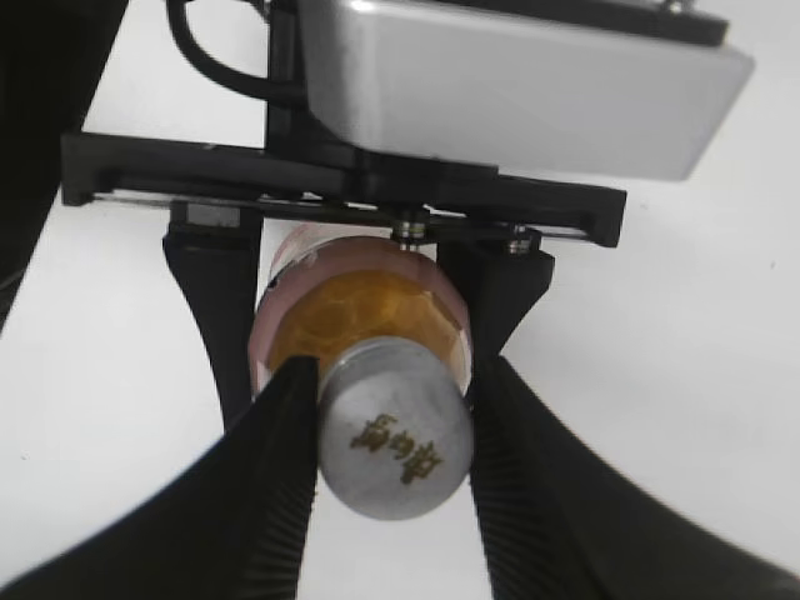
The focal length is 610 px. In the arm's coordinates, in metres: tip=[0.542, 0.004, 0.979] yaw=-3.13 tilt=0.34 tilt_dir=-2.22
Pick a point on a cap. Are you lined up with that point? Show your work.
Cap: at (394, 434)
Spot straight below the gripper: (397, 405)
Error right in the picture: about -0.003 m
Error up in the picture: about -0.001 m
Picture right, in the arm's axes = (cos(yaw), sin(yaw)) = (cos(-3.13), sin(-3.13)) = (-1.000, -0.012)
Picture up, in the arm's axes = (-sin(yaw), cos(yaw)) = (0.012, -1.000)
Move = error right * picture right + error up * picture up = -0.003 * (-1.000, -0.012) + (-0.001) * (0.012, -1.000) = (0.003, 0.001) m
New position = tip + move = (0.542, 0.004) + (0.003, 0.001) = (0.545, 0.005) m
Length of the move = sqrt(0.003^2 + 0.001^2) = 0.003 m
Lined up (within 0.02 m)? 0.003 < 0.02, so yes
